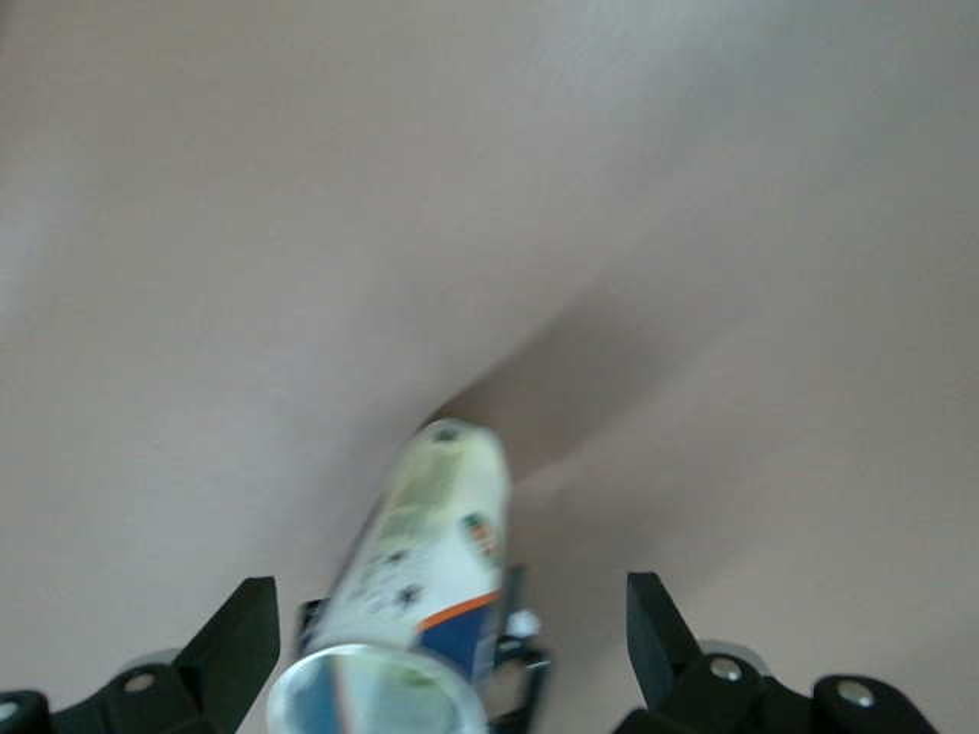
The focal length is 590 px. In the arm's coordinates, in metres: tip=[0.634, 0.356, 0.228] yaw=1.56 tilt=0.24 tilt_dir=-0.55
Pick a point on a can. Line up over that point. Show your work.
Can: at (395, 653)
Where the gripper would land: (515, 352)
Offset right in the picture ≈ -0.026 m
Offset up in the picture ≈ -0.046 m
Picture right, in the arm's axes = (cos(yaw), sin(yaw)) = (cos(1.56), sin(1.56)) = (0.011, 1.000)
Picture up, in the arm's axes = (-sin(yaw), cos(yaw)) = (-1.000, 0.011)
Move = offset right × picture right + offset up × picture up = -0.026 × (0.011, 1.000) + (-0.046) × (-1.000, 0.011) = (0.046, -0.027) m
New position = tip + move = (0.634, 0.356) + (0.046, -0.027) = (0.680, 0.329) m
Length of the move = √(0.046² + (-0.027)²) = 0.053 m
Lined up to begin with (within 0.02 m)? 0.053 ≥ 0.02, so no
